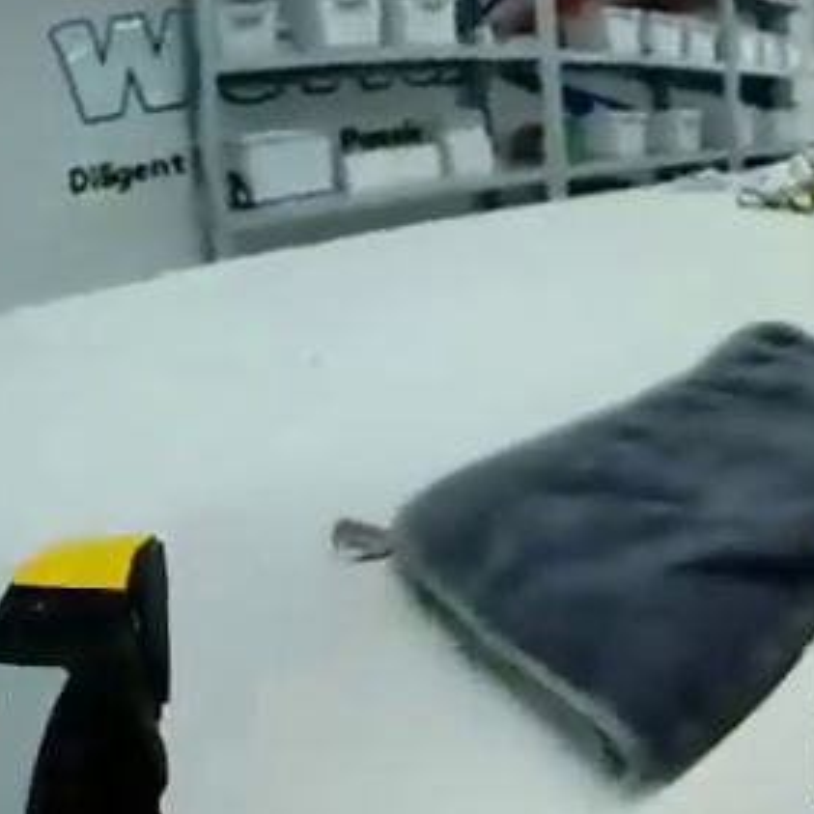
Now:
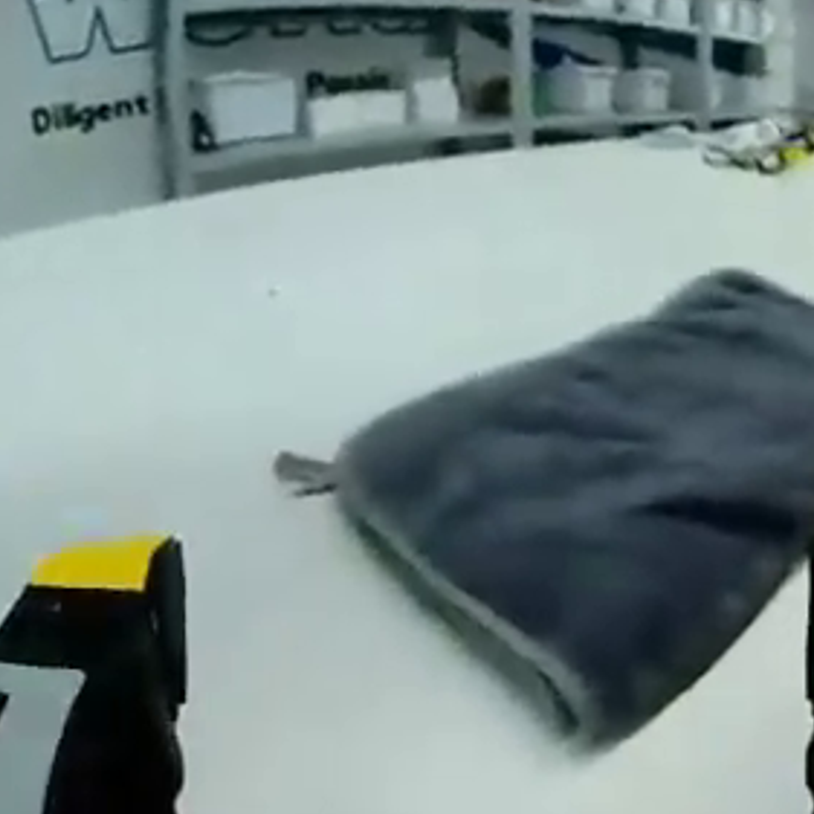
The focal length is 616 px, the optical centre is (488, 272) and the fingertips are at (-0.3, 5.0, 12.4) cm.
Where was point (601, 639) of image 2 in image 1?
[645, 692]
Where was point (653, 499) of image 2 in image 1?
[692, 557]
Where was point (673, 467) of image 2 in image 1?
[711, 526]
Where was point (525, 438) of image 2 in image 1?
[569, 502]
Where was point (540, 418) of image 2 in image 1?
[584, 480]
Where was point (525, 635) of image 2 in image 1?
[577, 690]
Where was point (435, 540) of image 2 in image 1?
[489, 602]
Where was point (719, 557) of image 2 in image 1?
[756, 610]
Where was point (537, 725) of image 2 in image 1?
[588, 772]
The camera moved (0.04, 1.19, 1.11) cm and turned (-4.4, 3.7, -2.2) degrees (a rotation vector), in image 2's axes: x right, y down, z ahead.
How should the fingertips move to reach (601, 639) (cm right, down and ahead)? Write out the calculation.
In image 1: (645, 692)
Lens distortion: too large to triangulate
Depth ≈ 16.0 cm
Right of the camera ≈ 3.4 cm
Down from the camera ≈ 11.1 cm
Offset = (right, down, depth) − fingertips = (3.4, 11.1, 16.0) − (-0.3, 5.0, 12.4) = (3.7, 6.1, 3.6) cm
If I closed now, would that point be between the fingertips? no
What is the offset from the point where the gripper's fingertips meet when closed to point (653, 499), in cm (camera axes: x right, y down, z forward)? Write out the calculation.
In image 1: (692, 557)
Lens distortion: too large to triangulate
Depth ≈ 20.8 cm
Right of the camera ≈ 6.0 cm
Down from the camera ≈ 8.3 cm
Offset = (right, down, depth) − fingertips = (6.0, 8.3, 20.8) − (-0.3, 5.0, 12.4) = (6.3, 3.3, 8.4) cm
If I closed now, would that point be between the fingertips? no
